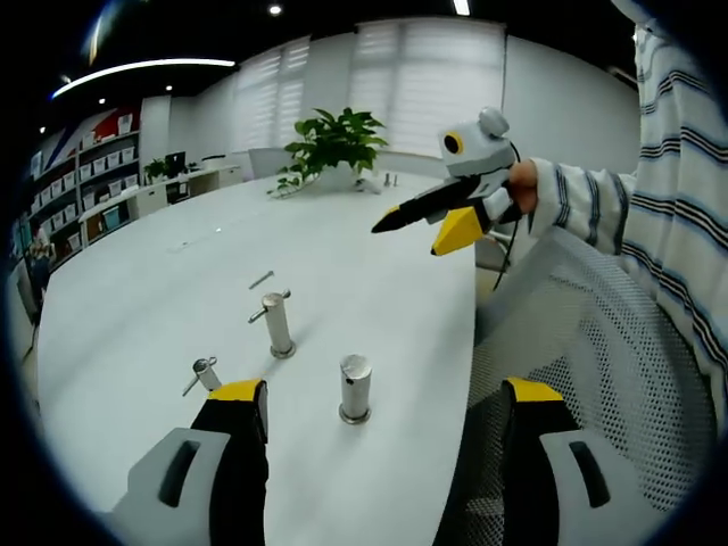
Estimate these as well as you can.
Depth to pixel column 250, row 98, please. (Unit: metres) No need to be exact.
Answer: 2.57 metres.
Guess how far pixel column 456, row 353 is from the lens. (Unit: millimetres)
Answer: 244 millimetres.
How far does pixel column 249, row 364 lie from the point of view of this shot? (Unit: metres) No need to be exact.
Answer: 0.20 metres.
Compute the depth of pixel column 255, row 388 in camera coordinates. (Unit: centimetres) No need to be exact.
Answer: 9 centimetres.
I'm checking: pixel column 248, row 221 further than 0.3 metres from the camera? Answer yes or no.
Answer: Yes.
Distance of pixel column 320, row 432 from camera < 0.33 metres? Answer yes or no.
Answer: Yes.
